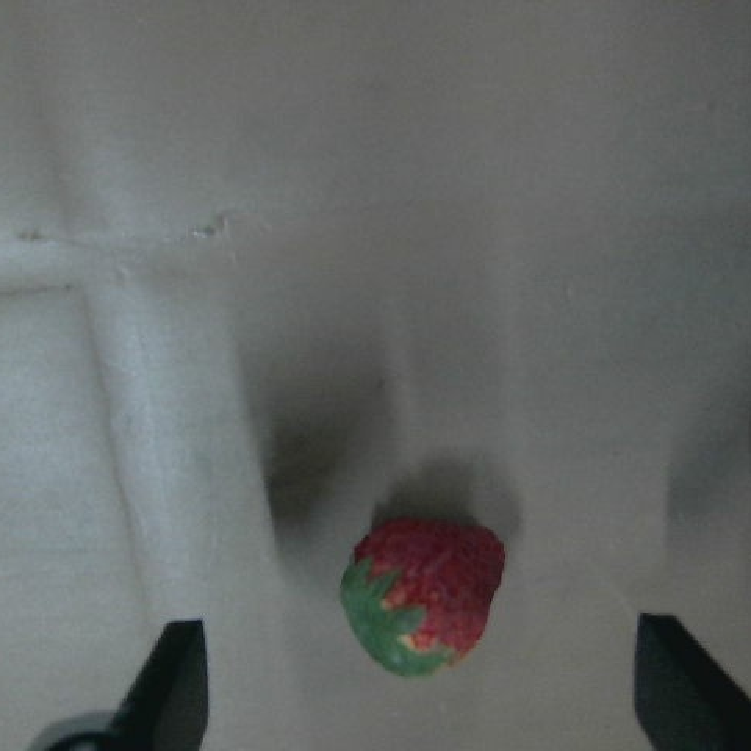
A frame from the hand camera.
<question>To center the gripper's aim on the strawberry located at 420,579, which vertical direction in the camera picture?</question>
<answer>up</answer>
